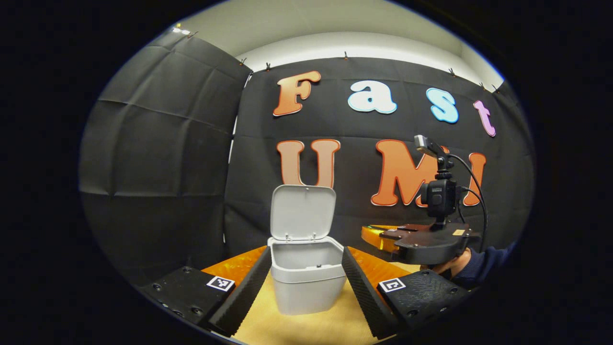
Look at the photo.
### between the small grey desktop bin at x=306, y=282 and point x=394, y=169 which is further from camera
point x=394, y=169

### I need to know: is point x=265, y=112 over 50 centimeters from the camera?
yes

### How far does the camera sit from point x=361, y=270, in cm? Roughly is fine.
9 centimeters

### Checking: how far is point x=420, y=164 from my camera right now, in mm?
574 millimeters

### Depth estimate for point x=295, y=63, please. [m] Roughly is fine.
0.86 meters

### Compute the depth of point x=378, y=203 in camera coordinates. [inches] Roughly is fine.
26 inches

